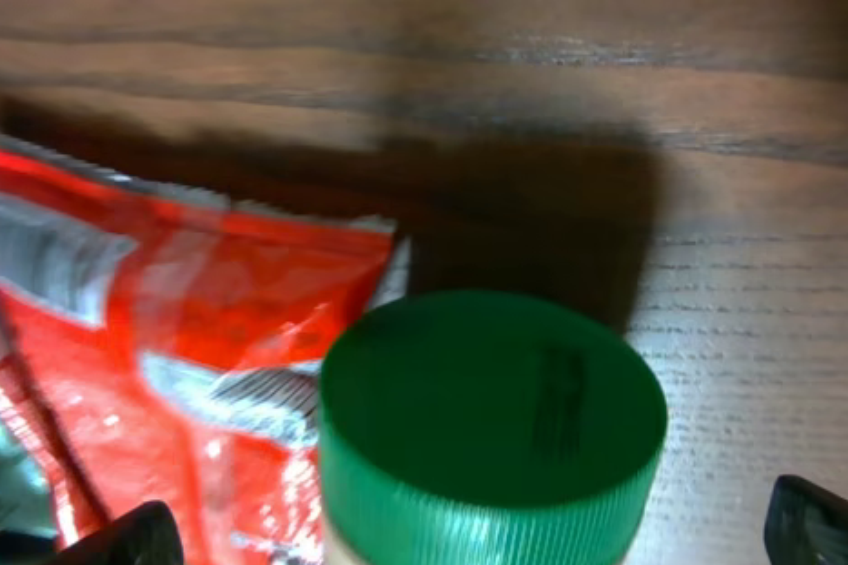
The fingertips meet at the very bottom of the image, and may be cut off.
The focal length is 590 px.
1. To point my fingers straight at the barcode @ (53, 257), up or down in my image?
up
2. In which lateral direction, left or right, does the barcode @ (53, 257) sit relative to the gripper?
left
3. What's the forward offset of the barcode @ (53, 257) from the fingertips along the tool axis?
52 mm
